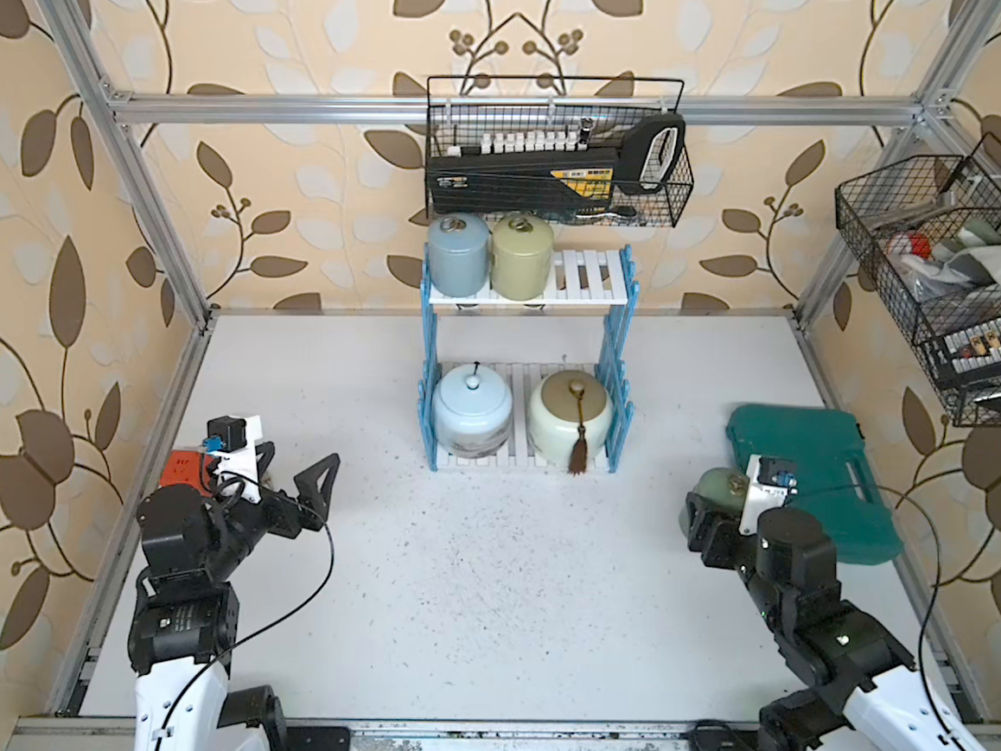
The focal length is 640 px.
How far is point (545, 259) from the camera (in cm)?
82.2
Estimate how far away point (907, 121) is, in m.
0.936
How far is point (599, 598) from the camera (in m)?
0.886
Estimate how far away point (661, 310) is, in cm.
125.5
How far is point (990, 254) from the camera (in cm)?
68.2
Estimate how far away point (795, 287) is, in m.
1.214
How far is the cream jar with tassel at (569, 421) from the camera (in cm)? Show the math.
Edges: (569, 368), (569, 474)
True size ≈ 16.1 cm
Apparent size = 474 − 368 = 106 px
Distance from the camera = focal length × true size ÷ apparent size = 640 × 16.1 ÷ 106 = 97.2 cm
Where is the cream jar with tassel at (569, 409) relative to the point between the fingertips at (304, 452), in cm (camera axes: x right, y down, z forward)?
34.6, -4.3, 17.3
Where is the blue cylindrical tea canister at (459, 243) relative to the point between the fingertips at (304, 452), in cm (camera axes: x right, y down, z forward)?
18.5, -26.1, 4.8
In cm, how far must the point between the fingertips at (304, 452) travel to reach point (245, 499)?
11.0
